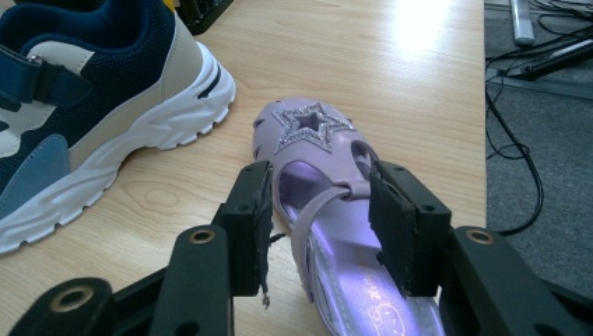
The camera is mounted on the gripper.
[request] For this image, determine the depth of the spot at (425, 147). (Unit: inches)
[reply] approx. 8.7 in
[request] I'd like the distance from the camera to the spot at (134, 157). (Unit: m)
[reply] approx. 0.228 m
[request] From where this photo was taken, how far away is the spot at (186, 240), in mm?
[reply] approx. 67 mm
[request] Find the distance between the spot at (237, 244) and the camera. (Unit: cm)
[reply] approx. 7.4 cm
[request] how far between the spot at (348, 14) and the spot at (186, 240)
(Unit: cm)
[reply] approx. 33.3 cm
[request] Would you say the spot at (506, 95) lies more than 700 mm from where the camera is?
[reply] yep
